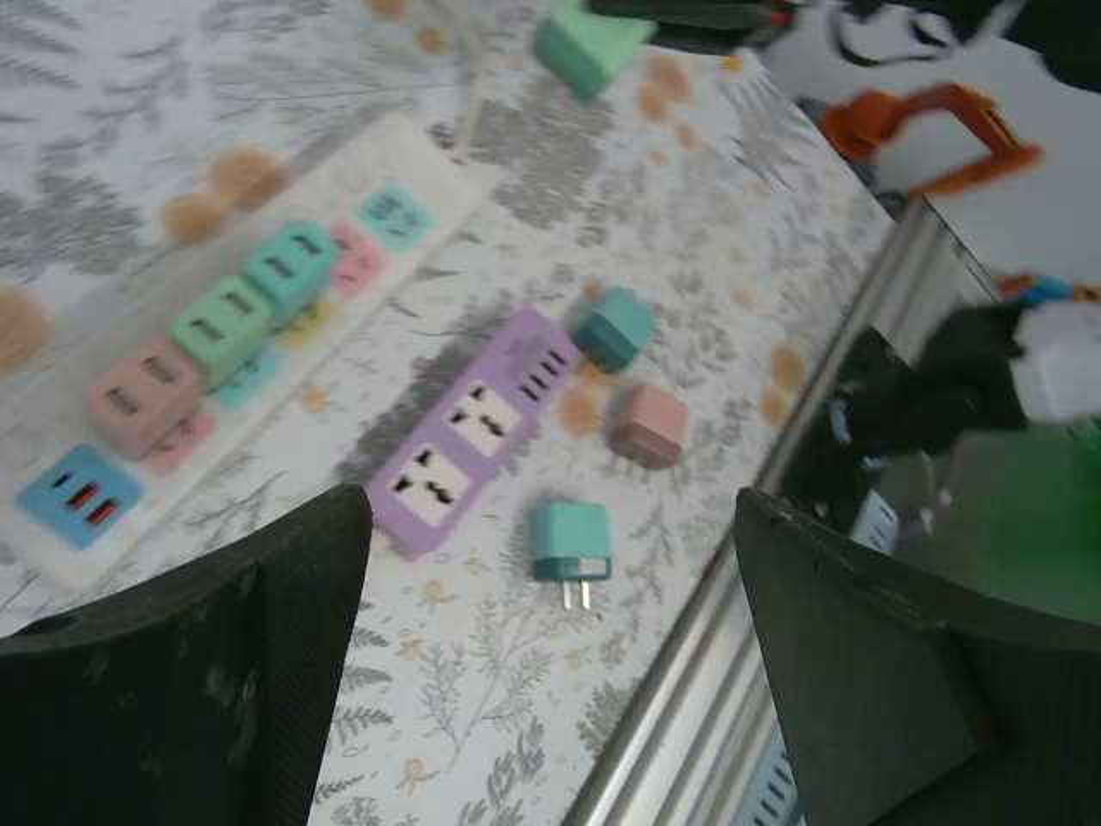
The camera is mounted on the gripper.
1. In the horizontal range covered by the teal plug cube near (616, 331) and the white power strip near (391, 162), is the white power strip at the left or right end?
left
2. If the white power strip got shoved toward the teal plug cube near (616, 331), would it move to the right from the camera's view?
yes
